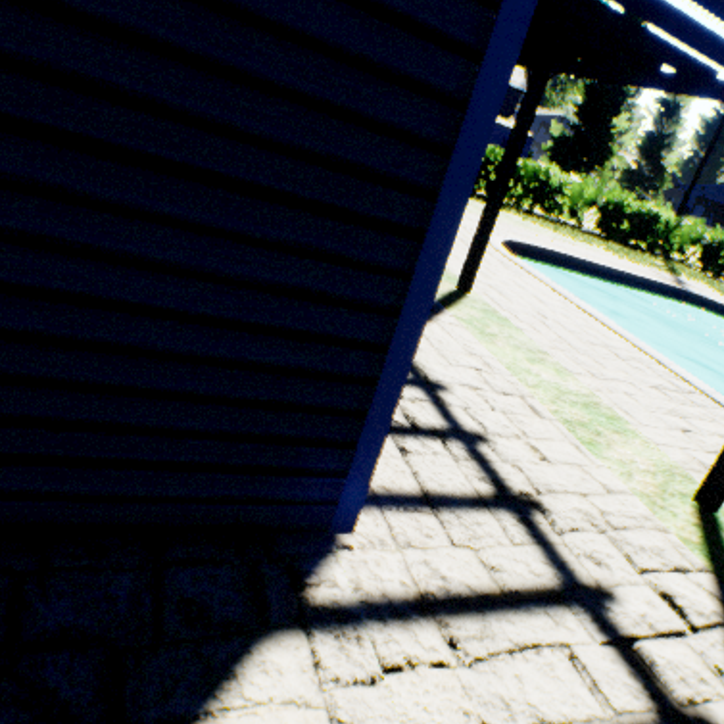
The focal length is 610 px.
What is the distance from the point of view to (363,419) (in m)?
2.82

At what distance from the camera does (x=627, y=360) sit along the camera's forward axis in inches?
311

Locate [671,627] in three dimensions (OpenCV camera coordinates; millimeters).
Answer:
(1674, 1439, 3019)

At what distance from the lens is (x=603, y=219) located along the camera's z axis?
24.7 metres

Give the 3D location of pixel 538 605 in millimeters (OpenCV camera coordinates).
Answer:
(897, 1238, 2927)

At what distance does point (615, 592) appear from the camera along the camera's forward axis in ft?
10.4

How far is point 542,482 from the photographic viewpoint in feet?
13.5

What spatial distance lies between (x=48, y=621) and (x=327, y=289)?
1.54 meters

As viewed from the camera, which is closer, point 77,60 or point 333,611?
point 77,60

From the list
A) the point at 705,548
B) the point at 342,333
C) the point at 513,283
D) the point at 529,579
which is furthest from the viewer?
the point at 513,283

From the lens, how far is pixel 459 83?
2.27m

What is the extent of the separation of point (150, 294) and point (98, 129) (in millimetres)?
536

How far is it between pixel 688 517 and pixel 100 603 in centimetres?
389

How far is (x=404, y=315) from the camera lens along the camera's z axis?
8.58ft

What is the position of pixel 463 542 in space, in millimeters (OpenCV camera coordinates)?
(567, 996, 3261)

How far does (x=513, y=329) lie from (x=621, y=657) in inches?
207

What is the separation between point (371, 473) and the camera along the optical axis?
2.95 metres

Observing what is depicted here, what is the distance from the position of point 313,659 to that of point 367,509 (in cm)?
105

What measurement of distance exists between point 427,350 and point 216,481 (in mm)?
3476

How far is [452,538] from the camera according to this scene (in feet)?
10.7

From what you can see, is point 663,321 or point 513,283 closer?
point 513,283

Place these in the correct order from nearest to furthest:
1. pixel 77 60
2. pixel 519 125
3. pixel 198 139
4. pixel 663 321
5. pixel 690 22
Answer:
pixel 77 60 < pixel 198 139 < pixel 690 22 < pixel 519 125 < pixel 663 321

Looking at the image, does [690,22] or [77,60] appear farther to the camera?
[690,22]
